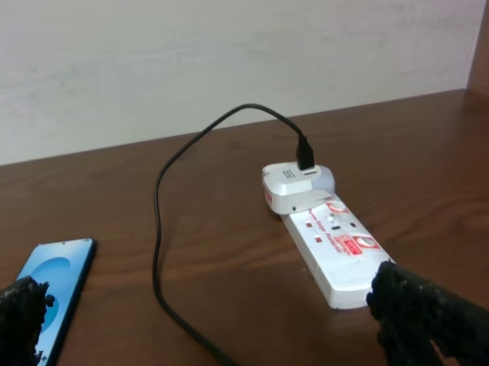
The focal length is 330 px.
> Current distance from fingertips to the phone at (53,285)? Answer in a sentence.
Distance is 269 millimetres.
